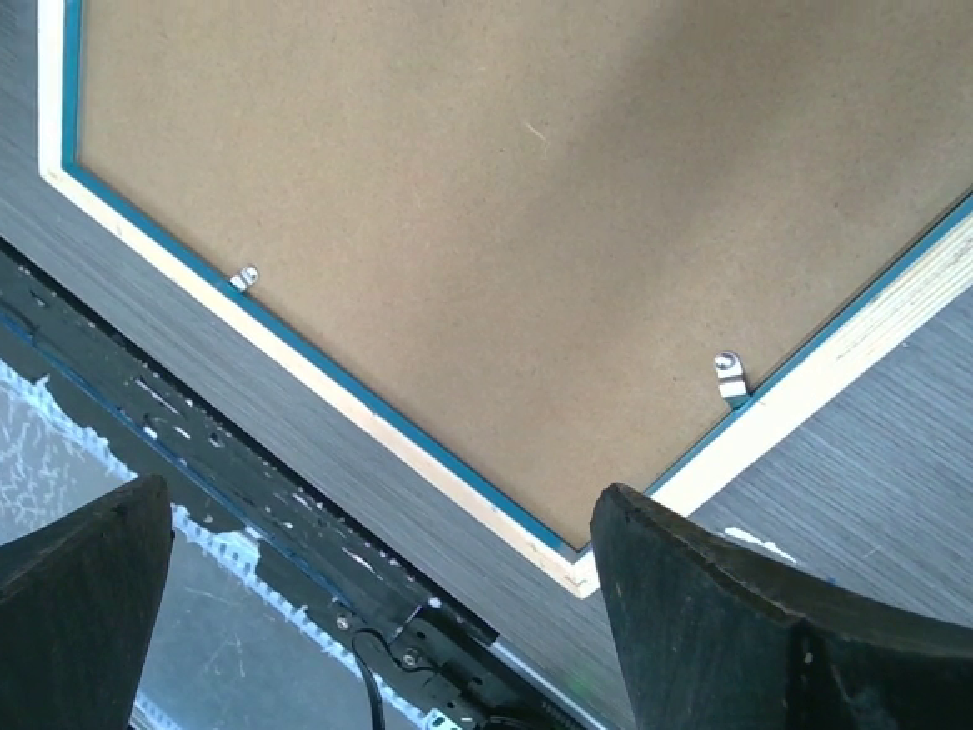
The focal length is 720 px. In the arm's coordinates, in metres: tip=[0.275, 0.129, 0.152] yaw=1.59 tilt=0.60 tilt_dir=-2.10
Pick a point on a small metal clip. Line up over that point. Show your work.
Small metal clip: pixel (733, 390)
Going straight down, the gripper lands at: (584, 275)
Error right in the image ≈ 0.055 m
Error up in the image ≈ -0.028 m
Image right, in the arm's axes = (cos(yaw), sin(yaw)) = (cos(1.59), sin(1.59)) = (-0.019, 1.000)
Image up, in the arm's axes = (-sin(yaw), cos(yaw)) = (-1.000, -0.019)
Move = error right × image right + error up × image up = 0.055 × (-0.019, 1.000) + (-0.028) × (-1.000, -0.019) = (0.027, 0.056) m
Goal = tip + move = (0.275, 0.129) + (0.027, 0.056) = (0.302, 0.185) m
Length of the move = √(0.027² + 0.056²) = 0.062 m
Lined up to begin with (within 0.02 m)? 0.062 ≥ 0.02, so no
